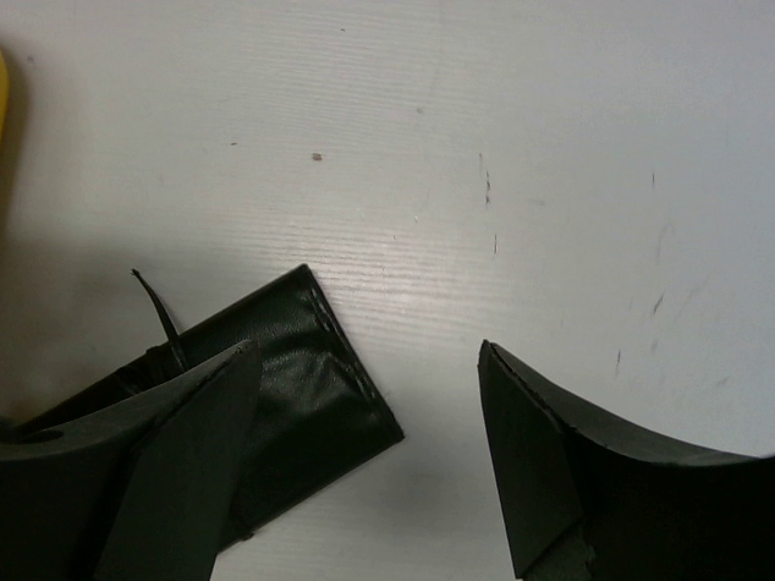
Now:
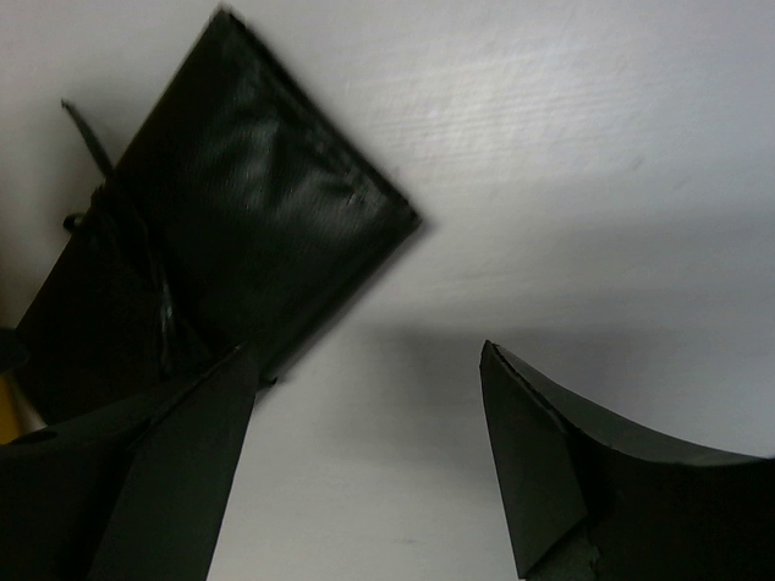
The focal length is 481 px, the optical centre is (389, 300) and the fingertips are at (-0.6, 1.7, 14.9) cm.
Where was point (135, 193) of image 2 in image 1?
[192, 361]
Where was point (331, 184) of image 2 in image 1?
[354, 397]
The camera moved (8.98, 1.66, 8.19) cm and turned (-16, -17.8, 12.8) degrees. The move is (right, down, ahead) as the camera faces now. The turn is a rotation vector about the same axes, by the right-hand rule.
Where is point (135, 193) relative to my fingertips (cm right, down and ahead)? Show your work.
Match in image 1: (192, 361)
Lens distortion: small
Without the rotation = (192, 361) rotated by (16, 17.8, -12.8) degrees = (354, 249)
Shift in x = 354 - 135 = 219 px
Pixels from centre = 354 - 389 = -35 px
Depth = (focal length * move right - pixels from centre * move ahead) / shift = (481 * 8.98 - (-35) * 8.19) / 219 = (4319.38 - (-286.65)) / 219 = 4606.03 / 219 = 21.0 cm
Right of the camera ≈ -11.2 cm
Down from the camera ≈ -4.8 cm
From the fingertips = (right, down, depth) - fingertips = (-11.2, -4.8, 21.0) - (-0.6, 1.7, 14.9) = (-10.6, -6.5, 6.1) cm
Would closing now pinch that exact spot? no
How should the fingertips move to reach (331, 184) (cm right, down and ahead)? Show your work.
Match in image 1: (354, 397)
Lens distortion: small
Without the rotation = (354, 397) rotated by (16, 17.8, -12.8) degrees = (512, 251)
Shift in x = 512 - 331 = 181 px
Pixels from centre = 512 - 389 = 123 px
Depth = (focal length * move right - pixels from centre * move ahead) / shift = (481 * 8.98 - 123 * 8.19) / 181 = (4319.38 - 1007.37) / 181 = 3312.01 / 181 = 18.3 cm
Right of the camera = (x - centre x) * depth / focal length = (331 - 389) * 18.3 / 481 = -2.2 cm
Down from the camera = (y - centre y) * depth / focal length = (184 - 300) * 18.3 / 481 = -4.4 cm
From the fingertips = (right, down, depth) - fingertips = (-2.2, -4.4, 18.3) - (-0.6, 1.7, 14.9) = (-1.6, -6.1, 3.4) cm
Would closing now pinch that exact spot? no
